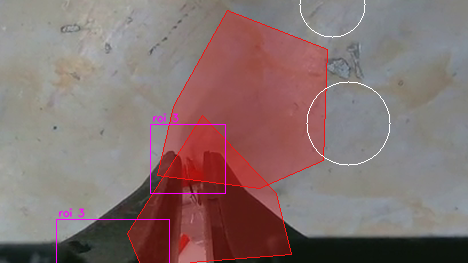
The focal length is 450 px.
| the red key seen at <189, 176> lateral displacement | Left 2mm. |
